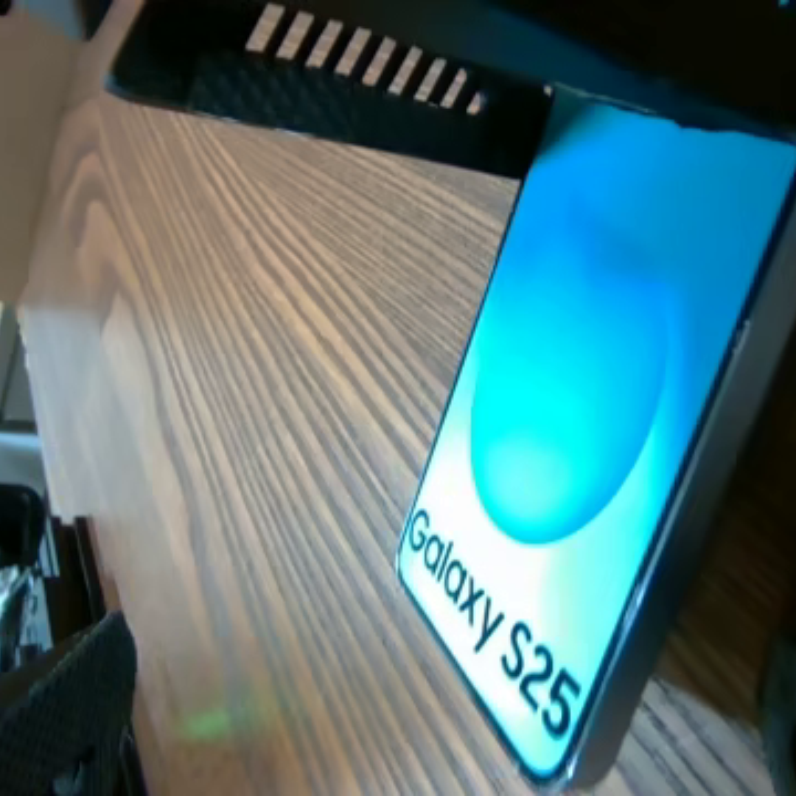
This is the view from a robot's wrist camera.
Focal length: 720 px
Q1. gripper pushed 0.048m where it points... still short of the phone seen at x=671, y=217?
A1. Nope.

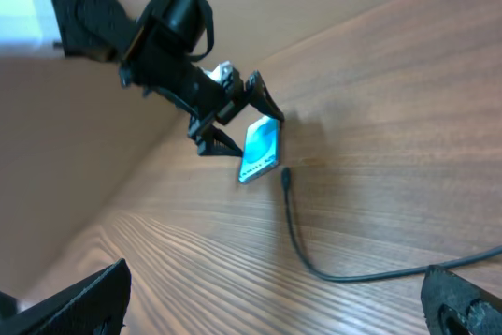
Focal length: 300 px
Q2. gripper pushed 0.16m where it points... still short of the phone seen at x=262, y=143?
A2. Yep.

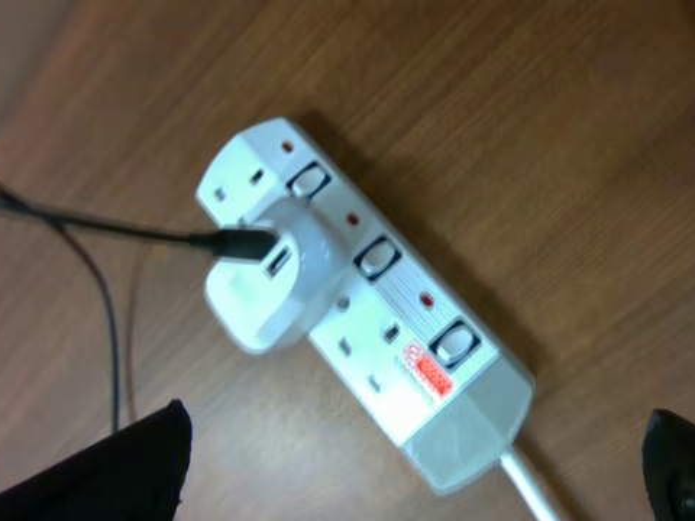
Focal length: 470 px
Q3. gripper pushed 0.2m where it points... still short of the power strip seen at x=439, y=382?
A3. Nope.

